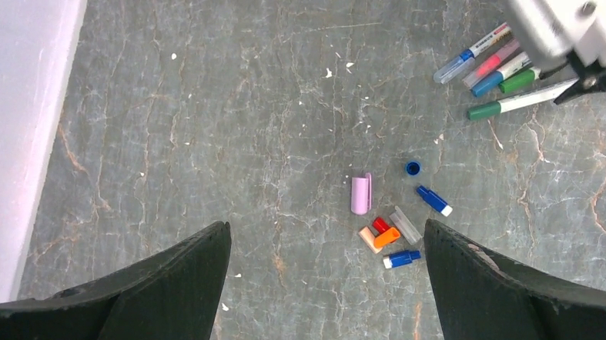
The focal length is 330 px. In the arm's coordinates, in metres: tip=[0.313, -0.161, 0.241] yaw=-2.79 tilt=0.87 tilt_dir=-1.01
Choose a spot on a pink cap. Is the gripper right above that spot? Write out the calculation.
Pink cap: pixel (362, 186)
Going straight down, the gripper lands at: (379, 194)
Gap right in the image: about -0.016 m
Gap up in the image: about 0.010 m
Image right, in the arm's axes = (cos(yaw), sin(yaw)) = (cos(-2.79), sin(-2.79)) = (-0.939, -0.344)
Image up, in the arm's axes = (-sin(yaw), cos(yaw)) = (0.344, -0.939)
Move = gap right * image right + gap up * image up = -0.016 * (-0.939, -0.344) + 0.010 * (0.344, -0.939) = (0.018, -0.004) m
Target = tip + move = (0.313, -0.161) + (0.018, -0.004) = (0.331, -0.165) m
Distance to move = sqrt(0.018^2 + (-0.004)^2) = 0.018 m
Lined up (within 0.02 m)? 0.018 < 0.02, so yes
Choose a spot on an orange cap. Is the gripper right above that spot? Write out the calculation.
Orange cap: pixel (389, 236)
Going straight down, the gripper lands at: (379, 194)
Gap right in the image: about 0.013 m
Gap up in the image: about -0.043 m
Image right, in the arm's axes = (cos(yaw), sin(yaw)) = (cos(-2.79), sin(-2.79)) = (-0.939, -0.344)
Image up, in the arm's axes = (-sin(yaw), cos(yaw)) = (0.344, -0.939)
Move = gap right * image right + gap up * image up = 0.013 * (-0.939, -0.344) + (-0.043) * (0.344, -0.939) = (-0.027, 0.036) m
Target = tip + move = (0.313, -0.161) + (-0.027, 0.036) = (0.286, -0.125) m
Distance to move = sqrt((-0.027)^2 + 0.036^2) = 0.045 m
Lined up (within 0.02 m)? 0.045 >= 0.02, so no
